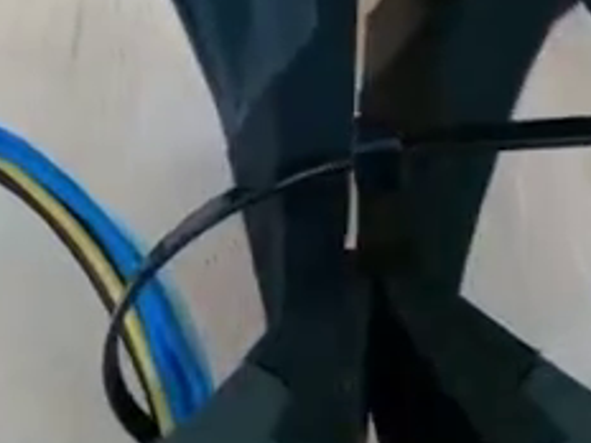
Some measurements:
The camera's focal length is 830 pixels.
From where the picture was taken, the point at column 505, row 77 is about 12 cm away.
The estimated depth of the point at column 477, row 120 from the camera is 12 cm.
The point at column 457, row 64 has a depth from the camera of 12 cm.
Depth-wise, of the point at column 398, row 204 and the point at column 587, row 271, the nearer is the point at column 398, row 204.
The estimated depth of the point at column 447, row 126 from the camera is 12 cm.
